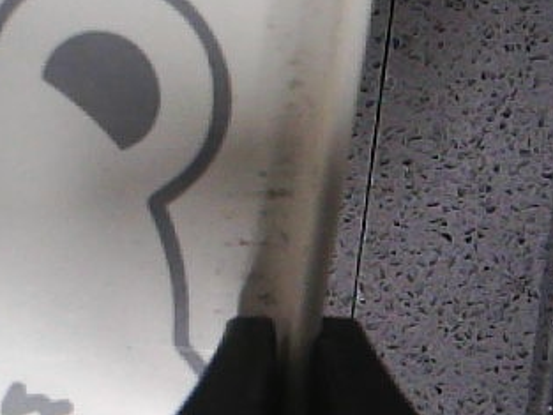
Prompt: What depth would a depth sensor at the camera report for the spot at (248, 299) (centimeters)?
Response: about 12.9 cm

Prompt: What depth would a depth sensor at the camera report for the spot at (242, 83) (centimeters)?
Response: about 12.3 cm

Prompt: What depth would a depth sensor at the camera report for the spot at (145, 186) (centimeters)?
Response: about 12.7 cm

